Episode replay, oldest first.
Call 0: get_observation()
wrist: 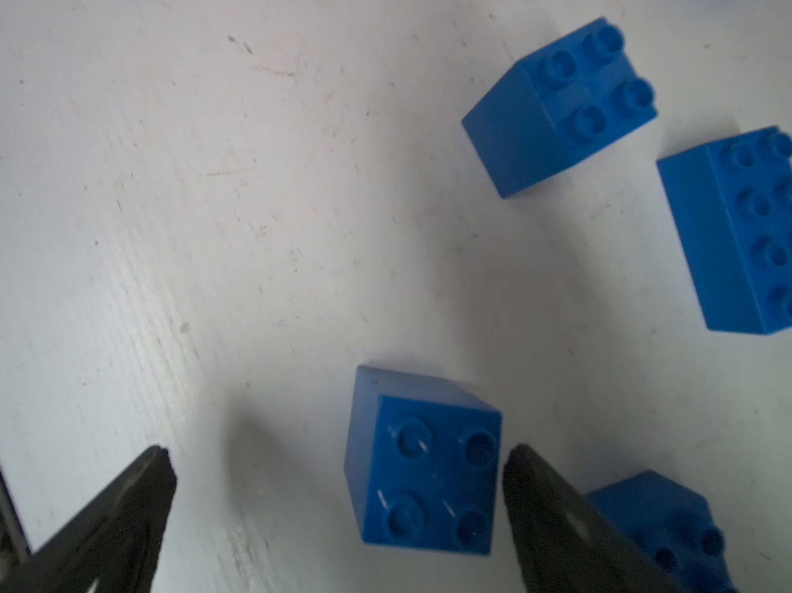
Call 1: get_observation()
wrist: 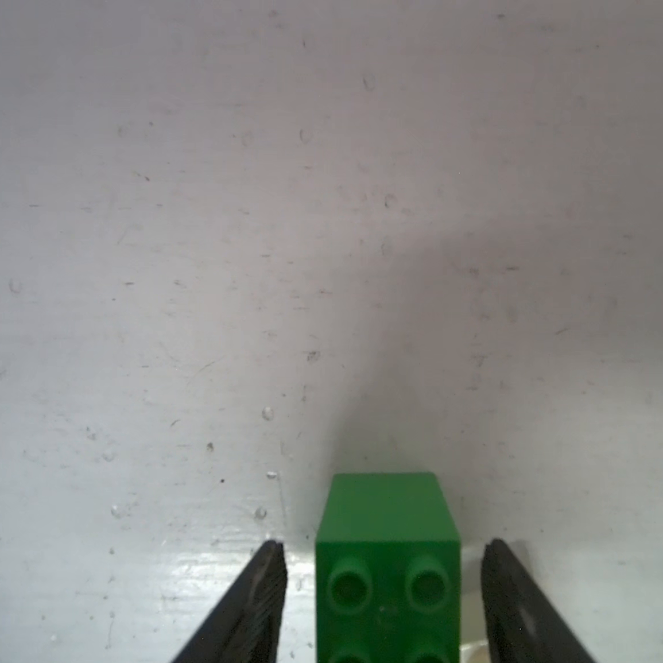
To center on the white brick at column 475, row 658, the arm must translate right.
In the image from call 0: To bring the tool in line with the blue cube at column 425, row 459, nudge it right.
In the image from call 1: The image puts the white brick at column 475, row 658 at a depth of 10.3 centimeters.
